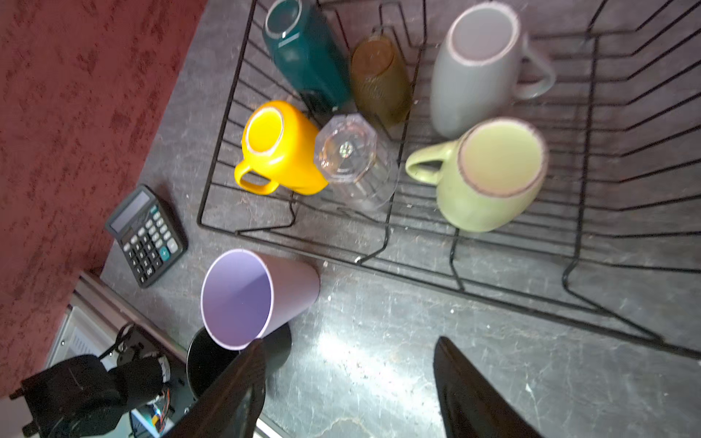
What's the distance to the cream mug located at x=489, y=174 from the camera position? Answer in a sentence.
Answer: As far as I can tell, the cream mug located at x=489, y=174 is 179 millimeters from the camera.
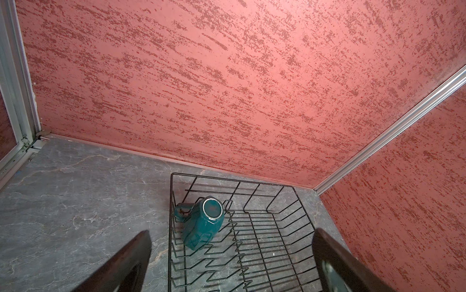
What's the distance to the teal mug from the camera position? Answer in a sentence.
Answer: As far as I can tell, the teal mug is 343 millimeters from the camera.
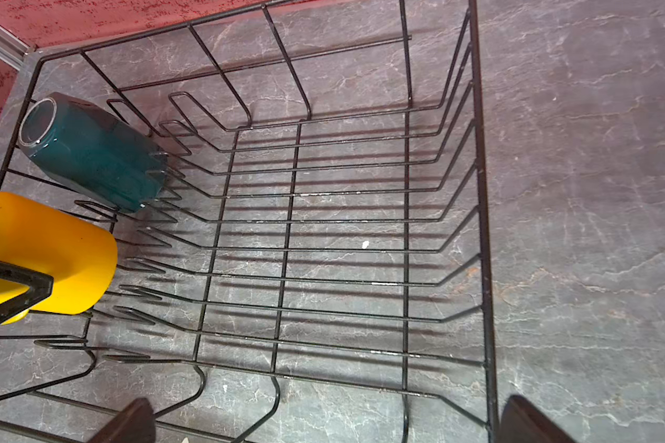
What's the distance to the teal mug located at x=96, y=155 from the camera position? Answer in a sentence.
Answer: As far as I can tell, the teal mug located at x=96, y=155 is 327 millimeters from the camera.
